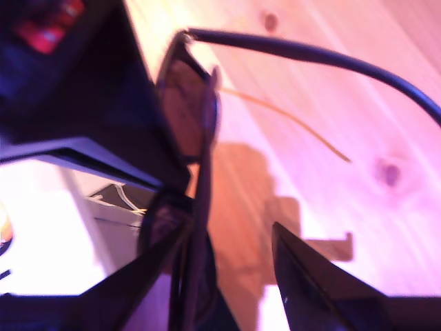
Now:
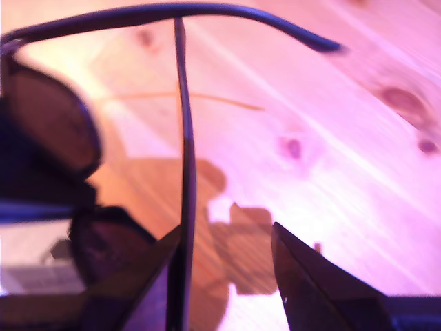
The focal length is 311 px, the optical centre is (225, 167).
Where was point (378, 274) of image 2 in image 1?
out of view
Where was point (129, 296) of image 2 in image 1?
on the gripper
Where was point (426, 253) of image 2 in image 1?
out of view
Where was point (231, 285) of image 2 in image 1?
hidden
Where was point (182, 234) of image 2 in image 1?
on the gripper
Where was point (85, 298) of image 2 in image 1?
on the gripper
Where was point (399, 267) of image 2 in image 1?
out of view
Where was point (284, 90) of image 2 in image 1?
[399, 112]
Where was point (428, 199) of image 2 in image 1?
out of view
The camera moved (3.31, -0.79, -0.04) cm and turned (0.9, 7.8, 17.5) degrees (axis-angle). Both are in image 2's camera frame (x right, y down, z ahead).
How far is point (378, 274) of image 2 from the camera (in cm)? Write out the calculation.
Same point in image 1: out of view, so can't triangulate
Estimated depth: about 22.7 cm
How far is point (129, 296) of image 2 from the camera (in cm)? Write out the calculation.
Same point in image 1: it moves with the camera, so can't triangulate
Estimated depth: about 7.6 cm
